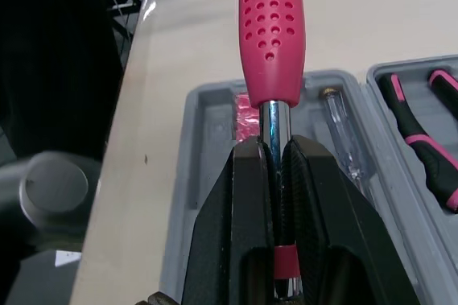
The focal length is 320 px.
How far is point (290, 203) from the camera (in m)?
0.085
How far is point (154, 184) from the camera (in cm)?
20.8
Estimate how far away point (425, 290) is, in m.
0.129
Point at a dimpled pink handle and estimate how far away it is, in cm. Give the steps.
Pixel: (273, 37)
Opposite edges: (239, 14), (303, 14)
Size in the image = 303 - 239 = 64 px
Actual size: about 2.2 cm
Distance from the camera = focal length * actual size / size in the image = 320 * 2.2 / 64 = 11.0 cm
